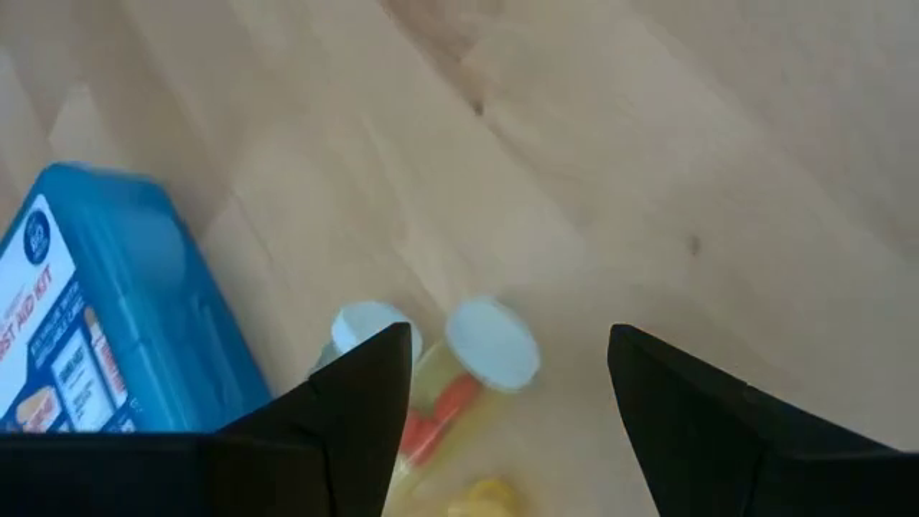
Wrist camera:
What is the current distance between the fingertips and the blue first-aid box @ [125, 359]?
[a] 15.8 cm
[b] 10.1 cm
[a]
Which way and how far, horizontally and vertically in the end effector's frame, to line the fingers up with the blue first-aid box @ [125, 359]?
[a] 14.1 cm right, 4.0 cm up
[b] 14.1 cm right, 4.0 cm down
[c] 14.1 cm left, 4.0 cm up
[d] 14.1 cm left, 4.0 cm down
[d]
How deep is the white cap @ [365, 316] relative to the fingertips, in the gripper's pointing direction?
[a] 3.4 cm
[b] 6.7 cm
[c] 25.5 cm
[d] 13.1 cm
[b]
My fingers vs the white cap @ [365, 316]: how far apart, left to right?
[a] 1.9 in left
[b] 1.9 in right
[a]
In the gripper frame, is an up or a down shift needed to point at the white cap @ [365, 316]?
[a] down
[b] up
[a]
